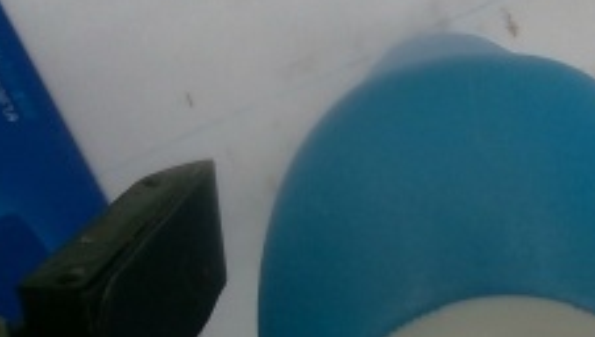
* **estimated 3D distance, point (269, 17) to point (335, 48) (centimetres):** 2.7
* **camera range to point (77, 98) (centimetres):** 24.0
* **point (69, 309) camera distance (centimetres):** 6.9
* **camera-to-point (269, 17) distance (centimetres):** 22.0
